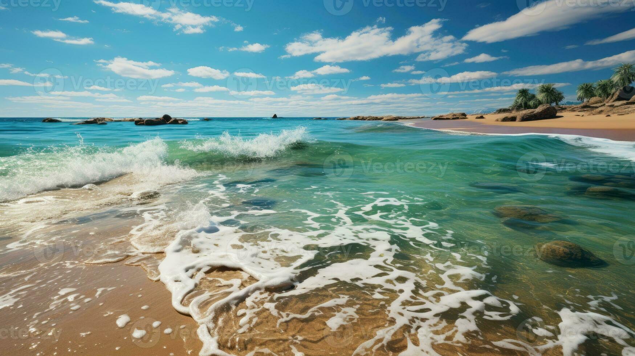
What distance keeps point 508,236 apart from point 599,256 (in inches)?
41.7

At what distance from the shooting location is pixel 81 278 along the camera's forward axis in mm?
3105

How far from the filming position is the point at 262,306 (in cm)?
269

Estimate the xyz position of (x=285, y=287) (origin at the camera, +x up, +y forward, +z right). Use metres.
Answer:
(-1.27, 3.00, -0.37)

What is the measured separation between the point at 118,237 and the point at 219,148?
10845mm

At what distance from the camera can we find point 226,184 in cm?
818

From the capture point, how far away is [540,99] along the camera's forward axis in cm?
5941

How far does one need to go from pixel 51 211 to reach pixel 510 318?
8.07 m

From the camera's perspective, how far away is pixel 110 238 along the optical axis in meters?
4.18

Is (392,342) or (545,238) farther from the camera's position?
(545,238)

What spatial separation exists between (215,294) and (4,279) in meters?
2.63

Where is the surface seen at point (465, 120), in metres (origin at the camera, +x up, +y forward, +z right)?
(10.02, 45.25, 25.91)

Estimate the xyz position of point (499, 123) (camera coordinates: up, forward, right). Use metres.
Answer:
(6.89, 32.78, 23.15)

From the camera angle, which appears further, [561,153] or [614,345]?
[561,153]

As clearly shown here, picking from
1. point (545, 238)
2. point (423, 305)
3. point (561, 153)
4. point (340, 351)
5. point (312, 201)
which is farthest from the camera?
point (561, 153)

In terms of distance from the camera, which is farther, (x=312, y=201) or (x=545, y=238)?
(x=312, y=201)

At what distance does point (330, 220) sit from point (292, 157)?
8744 millimetres

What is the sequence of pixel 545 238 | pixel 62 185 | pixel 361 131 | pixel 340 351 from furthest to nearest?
pixel 361 131
pixel 62 185
pixel 545 238
pixel 340 351

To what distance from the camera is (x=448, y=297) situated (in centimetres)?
282

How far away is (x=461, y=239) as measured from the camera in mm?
4223

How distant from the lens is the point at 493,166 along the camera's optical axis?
33.1ft

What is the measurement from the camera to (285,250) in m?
3.85

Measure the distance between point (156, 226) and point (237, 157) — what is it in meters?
8.74
